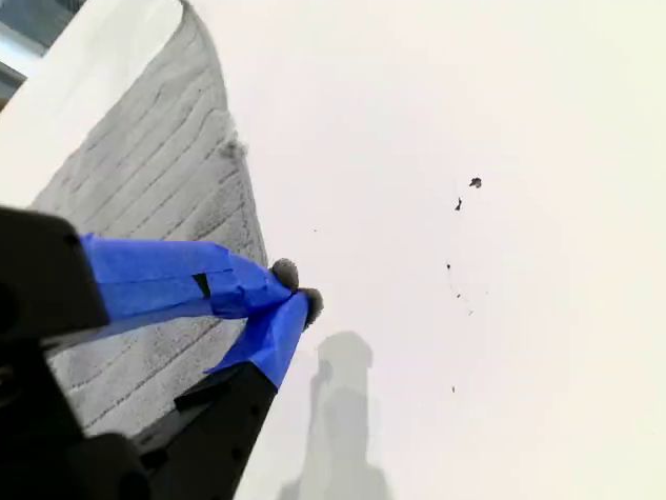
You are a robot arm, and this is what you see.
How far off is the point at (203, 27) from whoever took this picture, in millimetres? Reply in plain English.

Roughly 351 mm from the viewpoint.

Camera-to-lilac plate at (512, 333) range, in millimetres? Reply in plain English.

I don't see the lilac plate anywhere in the frame.

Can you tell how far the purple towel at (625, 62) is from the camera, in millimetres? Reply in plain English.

The camera can't see the purple towel from here.

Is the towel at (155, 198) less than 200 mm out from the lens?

no

